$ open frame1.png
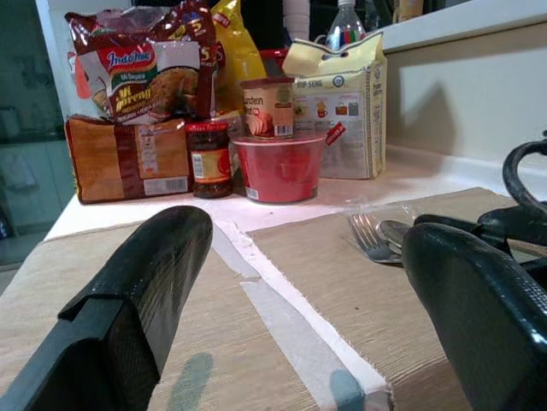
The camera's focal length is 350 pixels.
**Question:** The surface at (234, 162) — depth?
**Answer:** 53.4 centimetres

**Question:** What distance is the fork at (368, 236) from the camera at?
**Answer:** 32.9 centimetres

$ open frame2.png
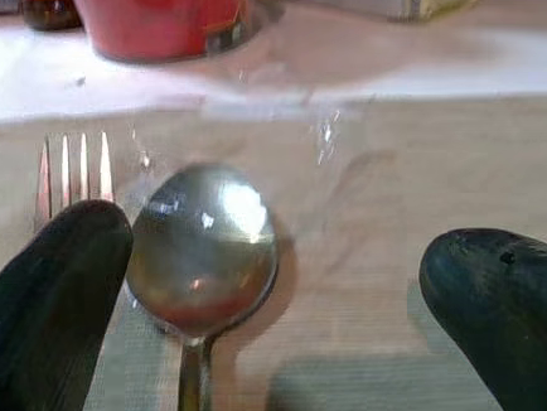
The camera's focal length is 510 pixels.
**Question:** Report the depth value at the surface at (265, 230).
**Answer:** 14.9 centimetres

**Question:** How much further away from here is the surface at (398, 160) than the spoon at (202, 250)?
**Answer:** 5.2 centimetres

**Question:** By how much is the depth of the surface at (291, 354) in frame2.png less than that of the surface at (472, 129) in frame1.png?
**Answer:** 38.7 centimetres

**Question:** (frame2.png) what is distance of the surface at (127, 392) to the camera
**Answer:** 11.2 centimetres

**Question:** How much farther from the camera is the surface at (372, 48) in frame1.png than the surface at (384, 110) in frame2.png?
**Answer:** 28.4 centimetres

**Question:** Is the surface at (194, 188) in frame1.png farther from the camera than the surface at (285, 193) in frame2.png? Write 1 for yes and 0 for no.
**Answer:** 1

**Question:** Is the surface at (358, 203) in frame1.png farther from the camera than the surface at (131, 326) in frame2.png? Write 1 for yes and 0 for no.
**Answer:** 1

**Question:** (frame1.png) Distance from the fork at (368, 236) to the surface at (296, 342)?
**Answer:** 15.4 centimetres

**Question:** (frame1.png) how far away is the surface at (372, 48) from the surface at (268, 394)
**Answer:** 49.4 centimetres

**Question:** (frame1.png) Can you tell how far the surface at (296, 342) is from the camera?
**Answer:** 20.5 centimetres

